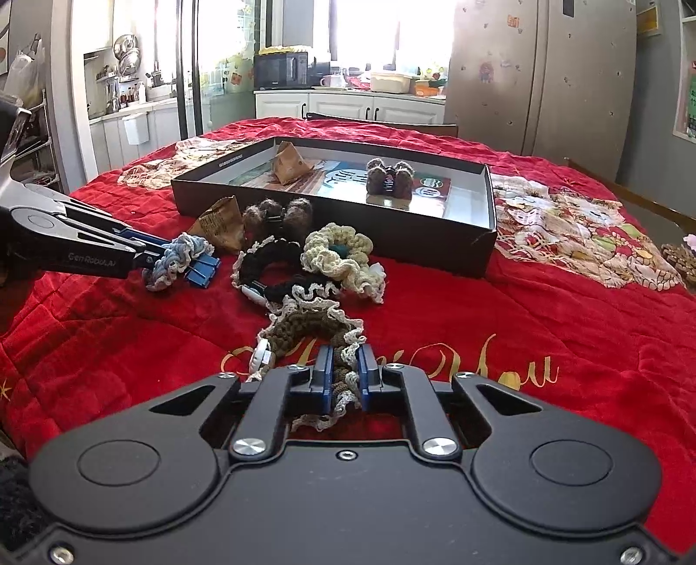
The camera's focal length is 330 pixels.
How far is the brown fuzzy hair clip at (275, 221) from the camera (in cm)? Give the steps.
Physical size ≈ 5.3 cm
Edge pixels: (243, 221), (312, 221)
Apparent size = 312 − 243 = 69 px
Distance from the camera = focal length × physical size / apparent size = 330 × 5.3 / 69 = 25.3 cm
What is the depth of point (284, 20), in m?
1.96
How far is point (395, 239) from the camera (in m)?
0.25
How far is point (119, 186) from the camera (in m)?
0.42
